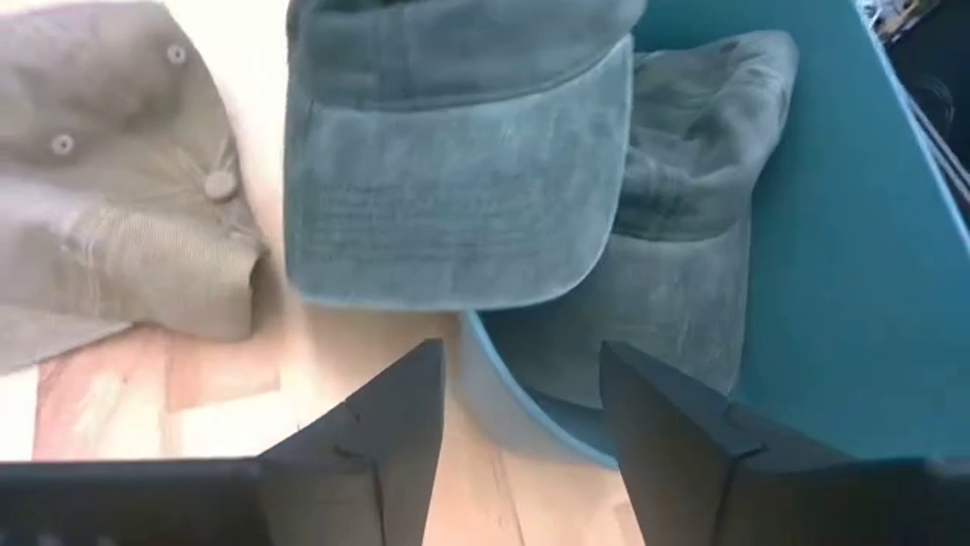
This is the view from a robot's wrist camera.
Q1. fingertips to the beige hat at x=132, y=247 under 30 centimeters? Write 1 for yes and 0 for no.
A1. 1

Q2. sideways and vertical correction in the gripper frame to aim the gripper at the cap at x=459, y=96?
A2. 1.8 centimeters to the left, 5.4 centimeters up

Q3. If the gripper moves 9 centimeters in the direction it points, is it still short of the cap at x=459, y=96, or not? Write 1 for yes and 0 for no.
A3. 0

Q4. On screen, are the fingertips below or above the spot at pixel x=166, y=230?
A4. below

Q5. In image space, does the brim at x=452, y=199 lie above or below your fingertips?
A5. above

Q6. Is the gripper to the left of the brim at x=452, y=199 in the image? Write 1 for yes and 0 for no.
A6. 0

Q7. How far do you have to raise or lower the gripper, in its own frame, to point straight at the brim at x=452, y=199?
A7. 2.3 centimeters up

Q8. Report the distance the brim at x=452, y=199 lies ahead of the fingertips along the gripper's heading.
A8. ~6.1 centimeters

